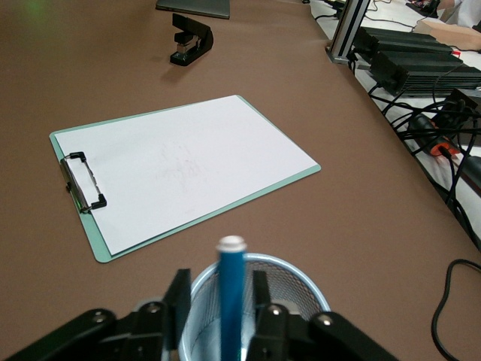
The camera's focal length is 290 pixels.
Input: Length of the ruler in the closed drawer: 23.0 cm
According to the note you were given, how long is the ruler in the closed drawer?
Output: The ruler in the closed drawer is 23.0 cm long.
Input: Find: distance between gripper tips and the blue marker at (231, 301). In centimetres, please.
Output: 2.0 cm
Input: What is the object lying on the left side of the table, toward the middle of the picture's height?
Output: A clipboard with white paper
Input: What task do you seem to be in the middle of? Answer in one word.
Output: Writing
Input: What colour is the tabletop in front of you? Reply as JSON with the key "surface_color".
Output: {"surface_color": "brown"}
